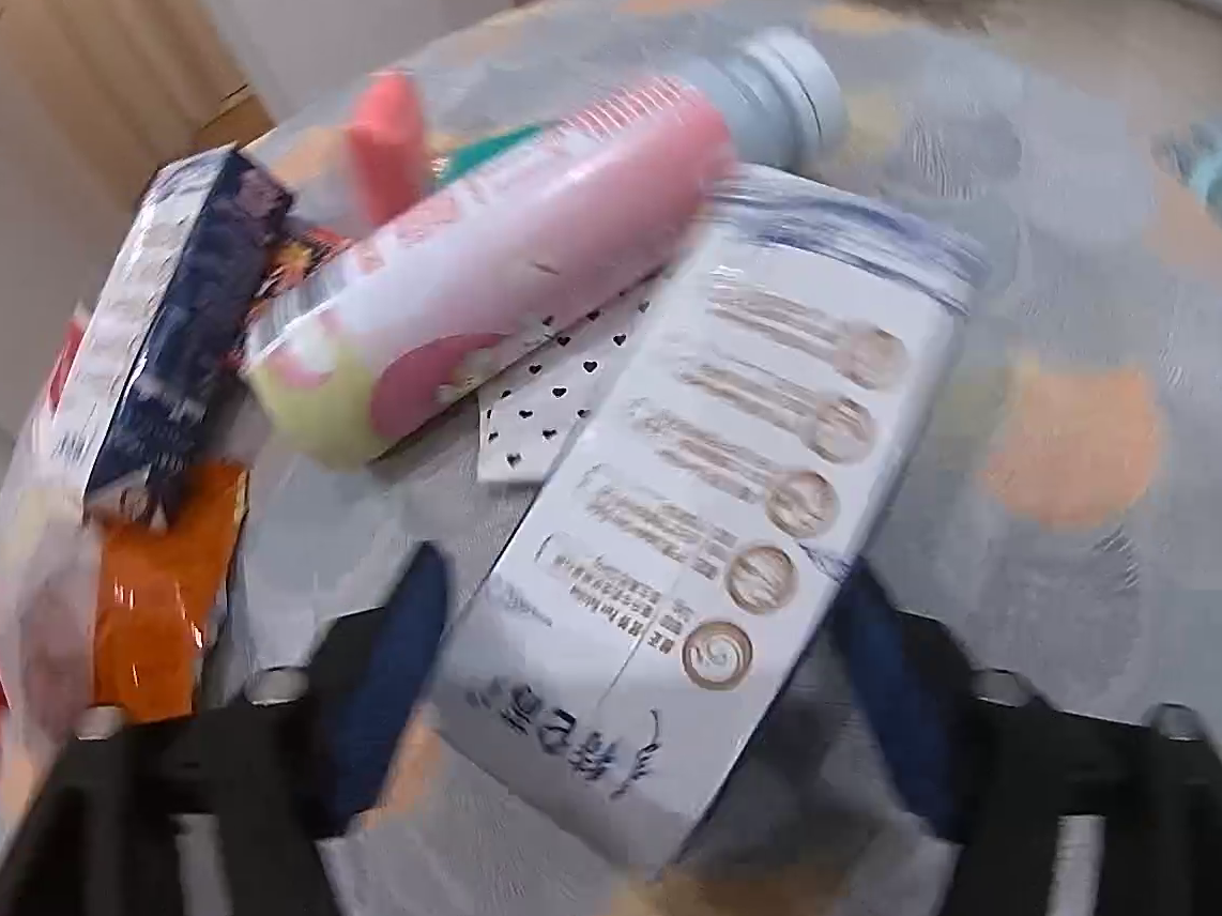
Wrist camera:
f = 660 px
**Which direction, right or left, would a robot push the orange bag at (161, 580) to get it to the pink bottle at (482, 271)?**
right

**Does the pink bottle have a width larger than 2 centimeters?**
Yes.

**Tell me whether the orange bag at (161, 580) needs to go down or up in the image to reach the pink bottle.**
up

